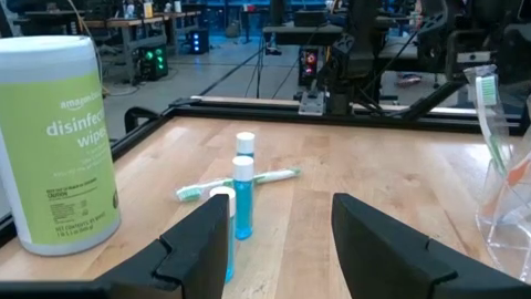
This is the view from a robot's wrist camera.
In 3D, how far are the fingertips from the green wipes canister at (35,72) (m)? I'd put it at 0.292m.
